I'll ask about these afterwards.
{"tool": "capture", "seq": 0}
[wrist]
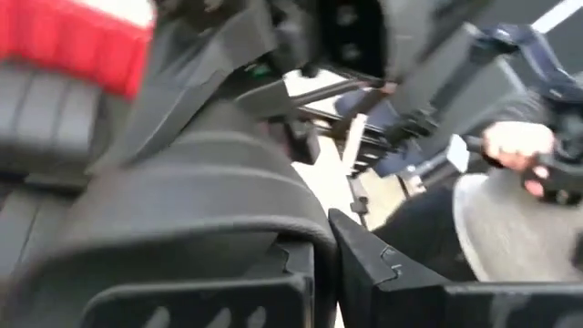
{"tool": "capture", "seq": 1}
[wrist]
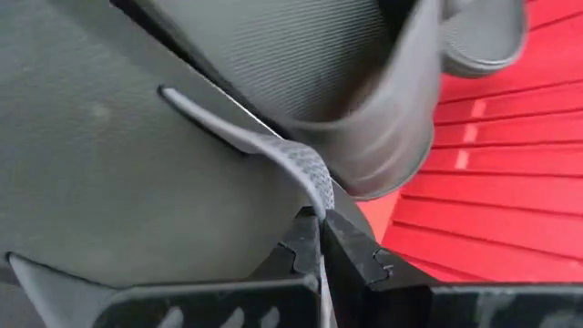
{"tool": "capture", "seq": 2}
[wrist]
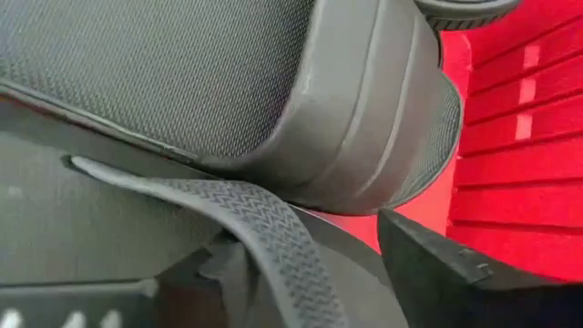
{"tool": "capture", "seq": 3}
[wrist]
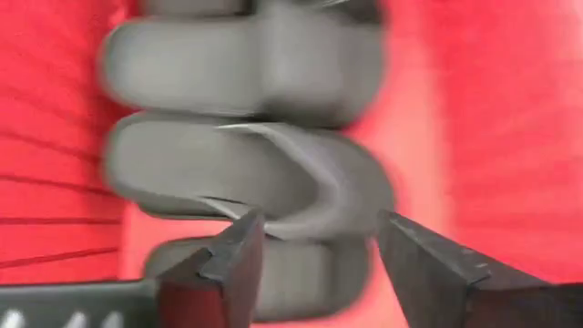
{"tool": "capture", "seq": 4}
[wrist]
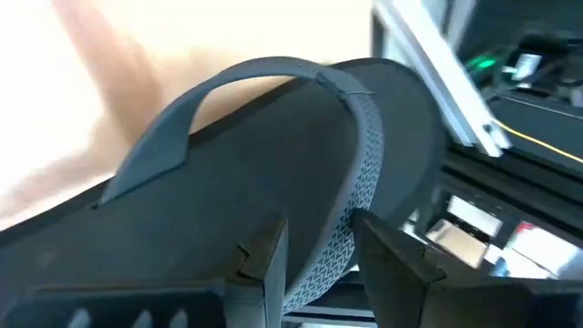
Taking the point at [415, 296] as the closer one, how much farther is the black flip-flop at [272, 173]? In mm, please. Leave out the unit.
73
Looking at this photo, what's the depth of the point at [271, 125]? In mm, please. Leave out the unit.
152
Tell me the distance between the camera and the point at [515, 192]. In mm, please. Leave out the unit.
185
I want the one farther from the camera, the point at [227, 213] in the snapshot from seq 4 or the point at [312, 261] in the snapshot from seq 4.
point at [227, 213] in the snapshot from seq 4
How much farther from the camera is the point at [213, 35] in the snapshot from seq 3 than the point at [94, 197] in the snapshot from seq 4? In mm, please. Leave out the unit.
149
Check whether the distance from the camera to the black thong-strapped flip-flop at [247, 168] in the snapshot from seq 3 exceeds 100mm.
Yes.
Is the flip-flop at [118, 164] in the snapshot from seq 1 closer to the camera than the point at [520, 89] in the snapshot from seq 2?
Yes.
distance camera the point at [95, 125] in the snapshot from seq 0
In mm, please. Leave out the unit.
292
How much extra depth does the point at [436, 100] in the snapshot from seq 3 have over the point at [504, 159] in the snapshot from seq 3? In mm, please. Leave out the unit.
112
